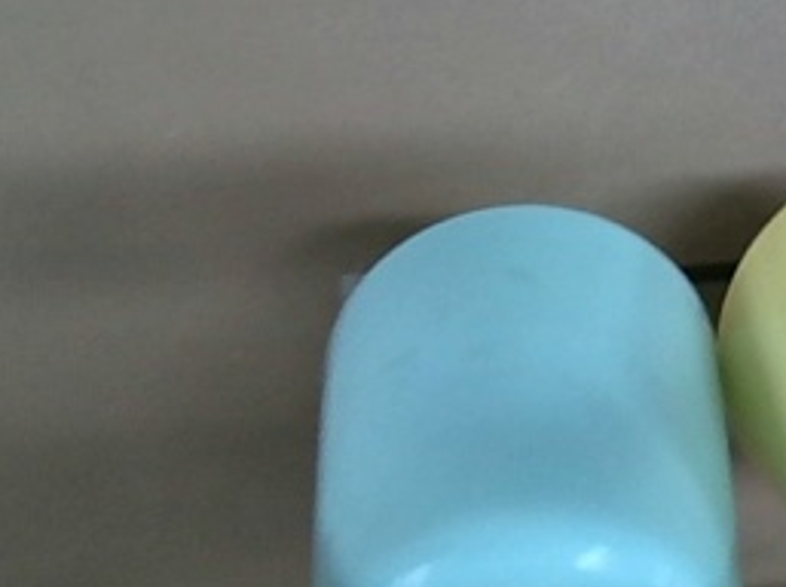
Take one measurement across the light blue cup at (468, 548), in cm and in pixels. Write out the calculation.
Physical size ≈ 6.1 cm
Opposite edges: (316, 548), (735, 548)
Apparent size = 735 - 316 = 419 px
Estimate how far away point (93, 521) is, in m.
0.313
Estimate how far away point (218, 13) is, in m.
0.296
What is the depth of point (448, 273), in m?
0.211
